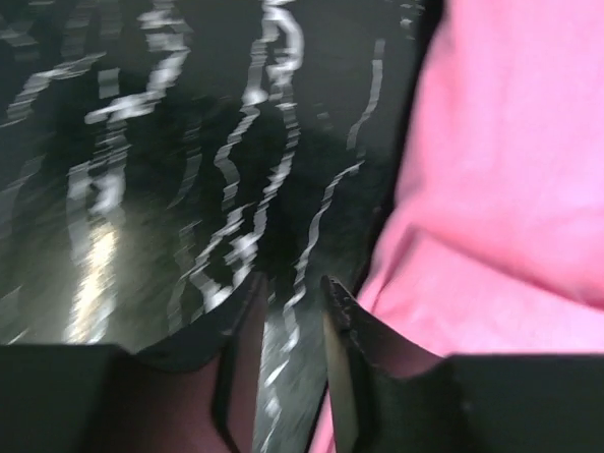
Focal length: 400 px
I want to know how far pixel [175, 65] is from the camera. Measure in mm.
around 178 millimetres

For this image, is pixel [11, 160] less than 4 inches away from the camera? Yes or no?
no

